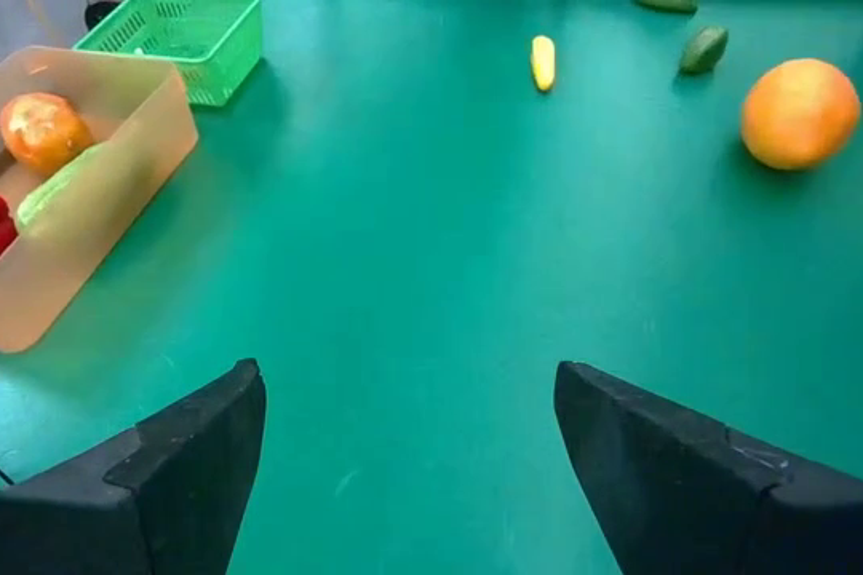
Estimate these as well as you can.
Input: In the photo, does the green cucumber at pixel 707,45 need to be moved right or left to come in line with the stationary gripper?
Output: Left.
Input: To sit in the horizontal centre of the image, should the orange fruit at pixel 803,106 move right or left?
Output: Left.
